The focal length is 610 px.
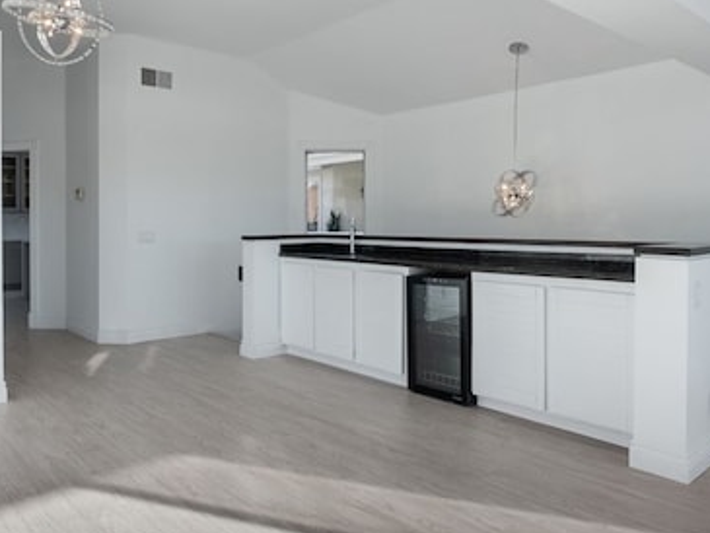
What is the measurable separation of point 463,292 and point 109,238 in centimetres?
360

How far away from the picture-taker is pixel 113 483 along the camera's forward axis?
289 centimetres

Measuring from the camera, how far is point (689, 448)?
3.35 metres

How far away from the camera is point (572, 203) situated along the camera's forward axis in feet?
20.6

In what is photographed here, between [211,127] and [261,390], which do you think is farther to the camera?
[211,127]

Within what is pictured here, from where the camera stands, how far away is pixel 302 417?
399 cm

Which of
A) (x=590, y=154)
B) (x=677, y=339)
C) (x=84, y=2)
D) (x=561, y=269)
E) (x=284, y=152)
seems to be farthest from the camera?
(x=284, y=152)

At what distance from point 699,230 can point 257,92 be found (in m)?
4.62

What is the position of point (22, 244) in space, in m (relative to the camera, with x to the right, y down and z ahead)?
(-5.09, -0.33, 8.67)

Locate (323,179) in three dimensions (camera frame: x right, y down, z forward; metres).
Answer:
(-0.44, -1.16, 8.02)

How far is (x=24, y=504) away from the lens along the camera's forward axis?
262 cm

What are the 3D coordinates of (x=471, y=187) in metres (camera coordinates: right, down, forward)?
(1.25, -0.89, 6.97)

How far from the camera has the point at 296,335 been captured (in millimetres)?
5504

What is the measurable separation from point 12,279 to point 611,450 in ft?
27.7

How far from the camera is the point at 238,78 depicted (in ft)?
22.3

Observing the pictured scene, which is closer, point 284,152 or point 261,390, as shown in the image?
point 261,390

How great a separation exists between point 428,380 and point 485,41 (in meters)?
3.16

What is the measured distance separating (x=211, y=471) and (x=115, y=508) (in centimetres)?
55

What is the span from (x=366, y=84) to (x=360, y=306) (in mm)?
3066

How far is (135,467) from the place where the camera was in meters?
3.08

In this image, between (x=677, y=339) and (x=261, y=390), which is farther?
(x=261, y=390)

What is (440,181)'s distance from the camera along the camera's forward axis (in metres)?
7.22

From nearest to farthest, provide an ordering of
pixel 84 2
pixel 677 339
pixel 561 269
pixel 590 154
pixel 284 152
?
1. pixel 677 339
2. pixel 561 269
3. pixel 84 2
4. pixel 590 154
5. pixel 284 152
